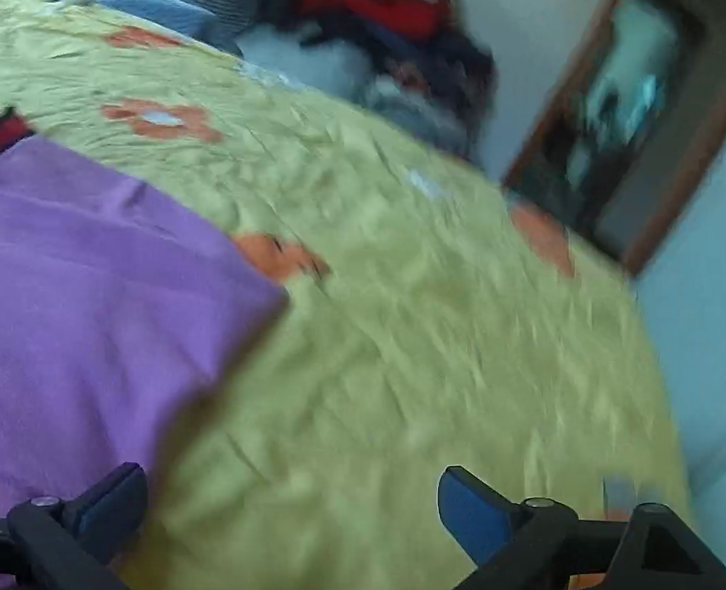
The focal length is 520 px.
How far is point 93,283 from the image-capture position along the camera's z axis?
18.8 cm

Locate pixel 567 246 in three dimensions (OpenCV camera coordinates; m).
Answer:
(0.253, -0.063, 0.604)

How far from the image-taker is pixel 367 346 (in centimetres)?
25.5

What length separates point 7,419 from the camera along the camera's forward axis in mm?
126

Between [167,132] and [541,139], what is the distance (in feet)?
7.315

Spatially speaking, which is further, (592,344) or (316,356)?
(592,344)

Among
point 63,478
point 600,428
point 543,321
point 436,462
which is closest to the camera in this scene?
point 63,478

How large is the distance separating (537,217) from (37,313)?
61.3 centimetres

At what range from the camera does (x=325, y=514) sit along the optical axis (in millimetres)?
165

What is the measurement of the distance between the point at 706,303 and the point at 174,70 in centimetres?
96.9

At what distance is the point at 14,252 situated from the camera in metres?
0.183

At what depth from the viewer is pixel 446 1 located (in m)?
1.834

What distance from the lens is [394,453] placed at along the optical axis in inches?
8.05

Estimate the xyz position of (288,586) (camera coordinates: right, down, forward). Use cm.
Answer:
(-2.1, 8.7, 13.7)

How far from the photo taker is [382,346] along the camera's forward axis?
0.261m

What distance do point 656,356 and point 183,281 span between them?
0.457m

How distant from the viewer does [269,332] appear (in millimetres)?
230

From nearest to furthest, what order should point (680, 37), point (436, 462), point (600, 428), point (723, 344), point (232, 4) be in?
point (436, 462)
point (600, 428)
point (723, 344)
point (232, 4)
point (680, 37)

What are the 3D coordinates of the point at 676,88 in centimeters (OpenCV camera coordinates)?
(233.8, -155.8, 309.8)

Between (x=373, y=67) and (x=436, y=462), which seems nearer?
(x=436, y=462)

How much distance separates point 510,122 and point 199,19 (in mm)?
1656

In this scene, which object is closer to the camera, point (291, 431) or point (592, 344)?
point (291, 431)

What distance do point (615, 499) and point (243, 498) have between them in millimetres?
206
